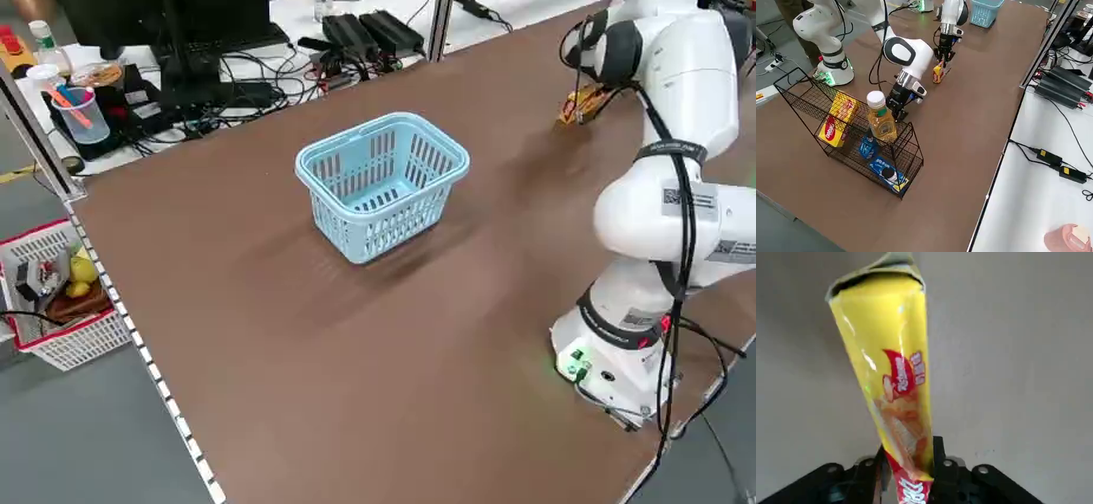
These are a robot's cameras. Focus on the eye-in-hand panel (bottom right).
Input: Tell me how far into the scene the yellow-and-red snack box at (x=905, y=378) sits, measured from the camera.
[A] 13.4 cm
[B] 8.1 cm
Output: B
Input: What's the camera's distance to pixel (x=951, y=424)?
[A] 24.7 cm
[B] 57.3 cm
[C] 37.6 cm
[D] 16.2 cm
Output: A
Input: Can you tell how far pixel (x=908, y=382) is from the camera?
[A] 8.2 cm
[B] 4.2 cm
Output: A
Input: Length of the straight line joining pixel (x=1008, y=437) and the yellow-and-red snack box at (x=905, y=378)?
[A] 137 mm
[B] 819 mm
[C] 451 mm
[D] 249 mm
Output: D
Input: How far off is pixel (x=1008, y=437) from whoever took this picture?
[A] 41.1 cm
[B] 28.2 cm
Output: B
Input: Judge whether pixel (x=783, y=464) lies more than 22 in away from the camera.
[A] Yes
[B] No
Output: B
